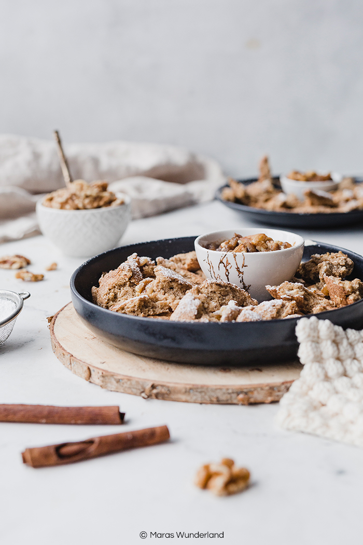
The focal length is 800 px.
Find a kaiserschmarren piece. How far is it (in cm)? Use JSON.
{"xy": [209, 302], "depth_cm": 54.4}
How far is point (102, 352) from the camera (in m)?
0.54
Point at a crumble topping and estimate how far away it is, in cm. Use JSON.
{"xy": [83, 196], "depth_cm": 82.5}
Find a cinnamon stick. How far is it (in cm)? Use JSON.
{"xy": [92, 447], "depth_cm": 45.7}
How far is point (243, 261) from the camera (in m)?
0.58
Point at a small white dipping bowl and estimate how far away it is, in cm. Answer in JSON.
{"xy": [251, 262], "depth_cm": 58.5}
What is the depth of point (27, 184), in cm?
107.6
